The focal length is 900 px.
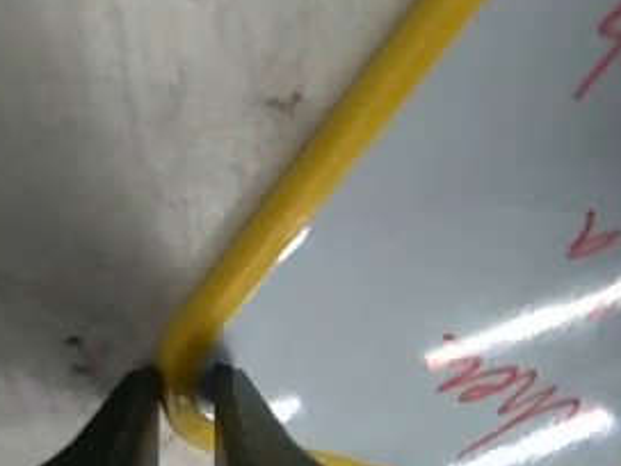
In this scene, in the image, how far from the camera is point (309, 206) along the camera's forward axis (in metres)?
0.13

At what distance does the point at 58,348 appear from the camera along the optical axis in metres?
0.13

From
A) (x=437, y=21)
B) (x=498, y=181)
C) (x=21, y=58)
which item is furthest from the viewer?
(x=498, y=181)

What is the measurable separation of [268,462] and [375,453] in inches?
3.20

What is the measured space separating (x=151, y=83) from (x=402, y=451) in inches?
3.88

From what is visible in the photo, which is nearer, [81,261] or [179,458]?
[81,261]

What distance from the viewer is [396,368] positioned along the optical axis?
16.4cm

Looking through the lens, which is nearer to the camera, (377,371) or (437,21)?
(437,21)

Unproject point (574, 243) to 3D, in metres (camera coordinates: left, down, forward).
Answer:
(-0.045, 0.002, 0.165)

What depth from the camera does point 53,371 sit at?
0.13 metres

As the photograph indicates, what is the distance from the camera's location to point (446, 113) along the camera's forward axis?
135 millimetres

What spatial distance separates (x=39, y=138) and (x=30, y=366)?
0.04m

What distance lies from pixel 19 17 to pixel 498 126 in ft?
0.24

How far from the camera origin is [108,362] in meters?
0.14

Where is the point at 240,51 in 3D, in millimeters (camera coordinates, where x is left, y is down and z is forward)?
(10, -23, 117)

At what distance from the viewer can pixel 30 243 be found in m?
0.12

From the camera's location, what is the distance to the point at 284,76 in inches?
4.81

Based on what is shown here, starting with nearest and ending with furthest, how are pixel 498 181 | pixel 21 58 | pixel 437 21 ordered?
pixel 21 58 → pixel 437 21 → pixel 498 181

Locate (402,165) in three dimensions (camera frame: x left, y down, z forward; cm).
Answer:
(-1.3, -1.0, 13.7)

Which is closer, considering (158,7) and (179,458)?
(158,7)

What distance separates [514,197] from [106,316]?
0.225 ft

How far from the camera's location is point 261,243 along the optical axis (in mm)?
134
